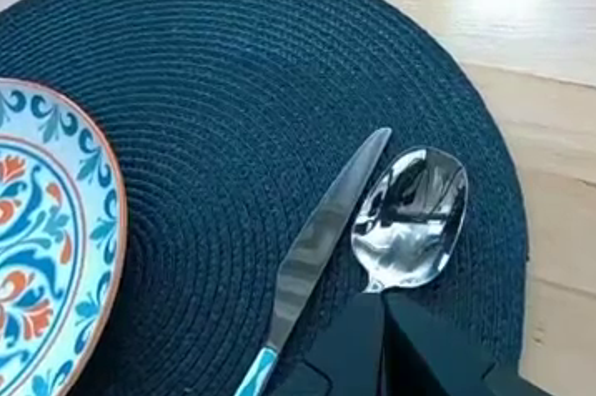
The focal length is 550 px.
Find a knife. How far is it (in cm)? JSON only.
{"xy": [315, 243], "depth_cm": 23.4}
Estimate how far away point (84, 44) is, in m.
0.30
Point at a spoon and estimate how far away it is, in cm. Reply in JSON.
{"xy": [410, 215], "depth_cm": 20.6}
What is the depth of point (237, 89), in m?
0.27
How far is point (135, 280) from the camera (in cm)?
24.7
